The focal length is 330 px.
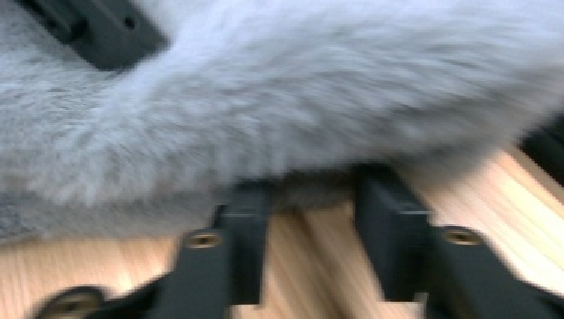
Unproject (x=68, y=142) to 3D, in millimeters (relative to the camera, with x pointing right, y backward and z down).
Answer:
(-59, -91, -5)

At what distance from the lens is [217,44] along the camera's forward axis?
3.49 inches

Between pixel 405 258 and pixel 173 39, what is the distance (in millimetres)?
86

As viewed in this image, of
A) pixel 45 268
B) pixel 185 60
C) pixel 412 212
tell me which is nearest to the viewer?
pixel 412 212

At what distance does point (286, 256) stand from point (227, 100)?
5.6 centimetres

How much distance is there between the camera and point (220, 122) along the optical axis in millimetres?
85

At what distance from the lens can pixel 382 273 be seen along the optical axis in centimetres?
7.6

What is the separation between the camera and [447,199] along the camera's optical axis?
101mm

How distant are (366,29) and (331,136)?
27 millimetres

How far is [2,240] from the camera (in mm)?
99

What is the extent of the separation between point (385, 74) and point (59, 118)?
0.09 m

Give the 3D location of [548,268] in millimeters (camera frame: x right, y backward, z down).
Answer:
(85, -102, 35)

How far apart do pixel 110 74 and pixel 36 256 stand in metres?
0.07

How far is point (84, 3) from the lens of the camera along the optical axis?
90 millimetres

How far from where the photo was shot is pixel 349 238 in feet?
0.36

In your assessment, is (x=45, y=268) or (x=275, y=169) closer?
(x=275, y=169)

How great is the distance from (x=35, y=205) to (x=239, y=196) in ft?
0.21

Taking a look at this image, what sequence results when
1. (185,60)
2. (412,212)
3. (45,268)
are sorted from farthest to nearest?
(45,268)
(185,60)
(412,212)

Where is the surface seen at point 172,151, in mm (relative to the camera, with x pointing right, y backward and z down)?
(-29, -87, -2)

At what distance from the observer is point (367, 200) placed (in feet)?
0.28

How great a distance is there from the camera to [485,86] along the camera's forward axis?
0.08 metres

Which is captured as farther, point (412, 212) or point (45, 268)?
point (45, 268)
